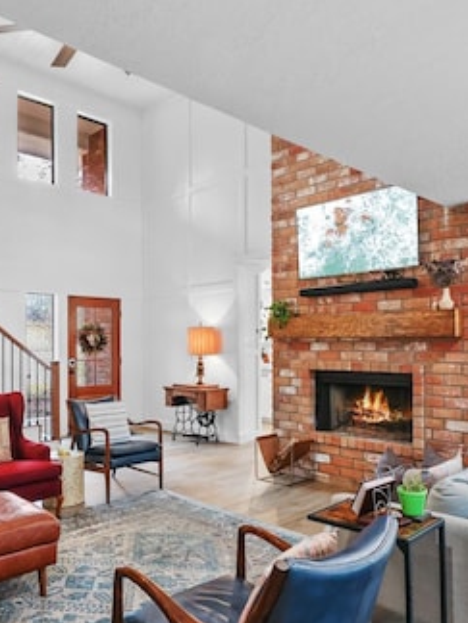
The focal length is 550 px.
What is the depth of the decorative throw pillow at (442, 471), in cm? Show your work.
Opposite edges: (422, 480), (464, 460)
Real size ≈ 22.5 cm
Apparent size = √((464 - 422)² + (480 - 460)²) = 47 px
Distance from the camera = focal length × real size / apparent size = 550 × 22.5 / 47 = 263.3 cm
